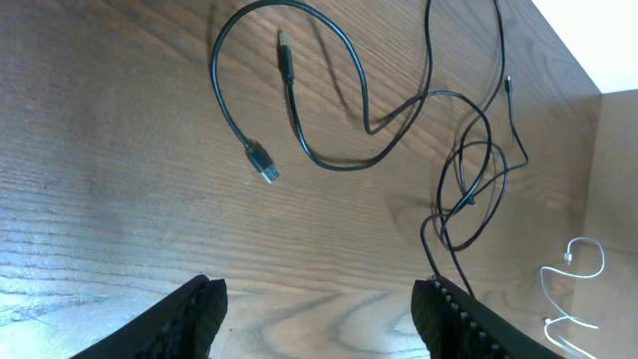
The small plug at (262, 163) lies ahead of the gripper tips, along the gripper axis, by 7.3 in.
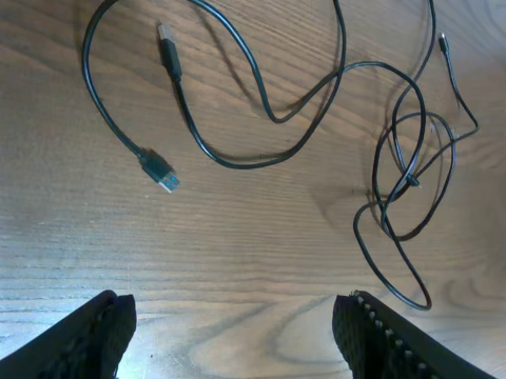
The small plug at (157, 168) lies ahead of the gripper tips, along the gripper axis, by 7.0 in.
